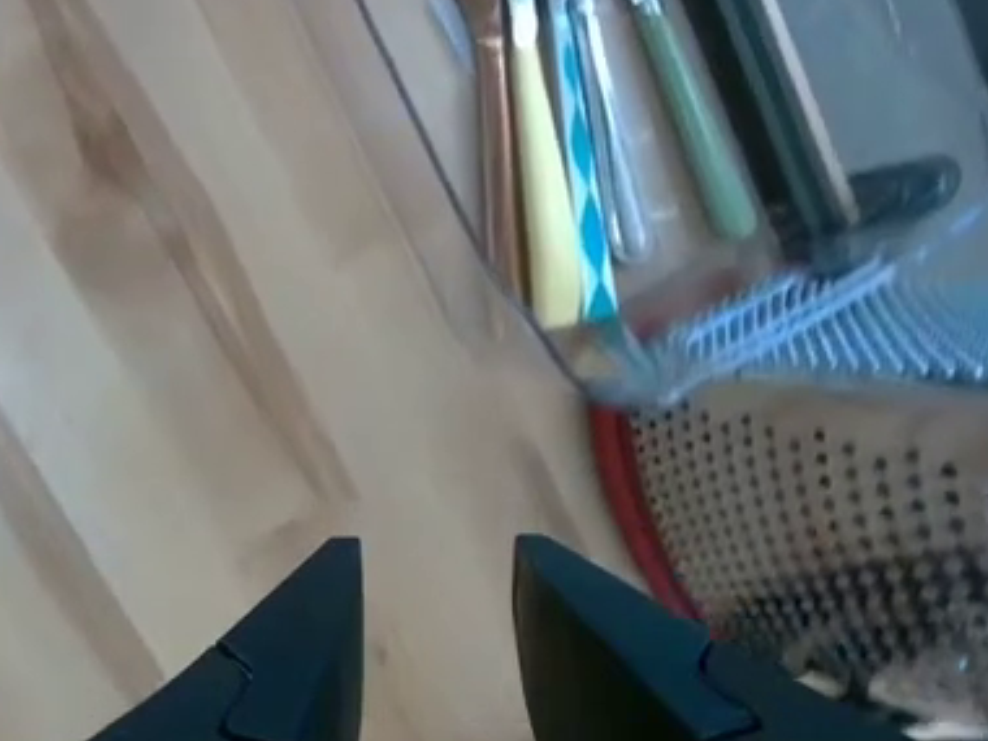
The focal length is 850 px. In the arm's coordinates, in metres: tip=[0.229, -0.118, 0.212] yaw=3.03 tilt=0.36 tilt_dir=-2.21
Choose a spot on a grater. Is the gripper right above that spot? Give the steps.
Grater: at (906, 503)
Spot straight below the gripper: (292, 454)
Offset right in the image ≈ 0.147 m
Offset up in the image ≈ -0.004 m
Image right, in the arm's axes = (cos(yaw), sin(yaw)) = (cos(3.03), sin(3.03)) = (-0.994, 0.111)
Image up, in the arm's axes = (-sin(yaw), cos(yaw)) = (-0.111, -0.994)
Move = offset right · image right + offset up · image up = 0.147 · (-0.994, 0.111) + (-0.004) · (-0.111, -0.994) = (-0.146, 0.020) m
Target = tip + move = (0.229, -0.118) + (-0.146, 0.020) = (0.083, -0.098) m
Length of the move = √((-0.146)² + 0.020²) = 0.147 m
Lined up (within 0.02 m)? 0.147 ≥ 0.02, so no
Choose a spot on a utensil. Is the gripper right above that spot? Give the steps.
Utensil: at (721, 178)
Spot straight below the gripper: (292, 454)
Offset right in the image ≈ 0.176 m
Offset up in the image ≈ 0.113 m
Image right, in the arm's axes = (cos(yaw), sin(yaw)) = (cos(3.03), sin(3.03)) = (-0.994, 0.111)
Image up, in the arm's axes = (-sin(yaw), cos(yaw)) = (-0.111, -0.994)
Move = offset right · image right + offset up · image up = 0.176 · (-0.994, 0.111) + 0.113 · (-0.111, -0.994) = (-0.187, -0.093) m
Target = tip + move = (0.229, -0.118) + (-0.187, -0.093) = (0.042, -0.211) m
Length of the move = √((-0.187)² + (-0.093)²) = 0.209 m
Lined up (within 0.02 m)? 0.209 ≥ 0.02, so no
